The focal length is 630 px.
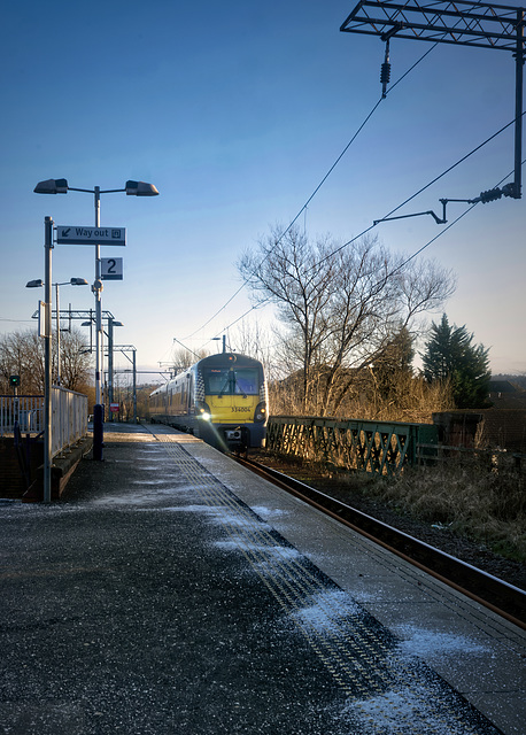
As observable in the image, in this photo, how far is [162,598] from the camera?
4.61 meters

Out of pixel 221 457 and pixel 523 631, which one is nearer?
pixel 523 631

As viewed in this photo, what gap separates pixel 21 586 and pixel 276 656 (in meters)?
2.28

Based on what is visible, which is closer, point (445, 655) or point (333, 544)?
point (445, 655)

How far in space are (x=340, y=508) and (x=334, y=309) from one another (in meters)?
19.0

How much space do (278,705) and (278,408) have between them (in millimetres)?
24631

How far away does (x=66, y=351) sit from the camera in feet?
203

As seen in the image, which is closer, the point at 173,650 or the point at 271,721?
the point at 271,721

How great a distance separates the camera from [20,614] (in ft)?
13.9

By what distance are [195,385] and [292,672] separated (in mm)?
17168

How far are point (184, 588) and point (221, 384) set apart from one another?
49.8ft

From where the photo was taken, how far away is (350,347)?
28875 millimetres

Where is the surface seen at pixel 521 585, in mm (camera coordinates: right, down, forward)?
(2586, 2173, 6320)

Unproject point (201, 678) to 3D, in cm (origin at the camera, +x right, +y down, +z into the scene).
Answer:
(-33, 164, 335)

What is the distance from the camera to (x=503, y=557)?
24.5 feet

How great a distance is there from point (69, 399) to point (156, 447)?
5.27 metres

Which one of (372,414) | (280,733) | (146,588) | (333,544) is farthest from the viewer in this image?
(372,414)

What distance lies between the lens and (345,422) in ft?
52.4

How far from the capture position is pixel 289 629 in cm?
402

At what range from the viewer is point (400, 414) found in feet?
81.2

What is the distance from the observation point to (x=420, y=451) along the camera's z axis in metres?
12.3

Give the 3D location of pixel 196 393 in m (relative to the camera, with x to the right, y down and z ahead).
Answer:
(-2.11, 0.83, 20.25)

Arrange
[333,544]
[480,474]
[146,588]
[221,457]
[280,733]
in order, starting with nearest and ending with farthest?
[280,733]
[146,588]
[333,544]
[480,474]
[221,457]
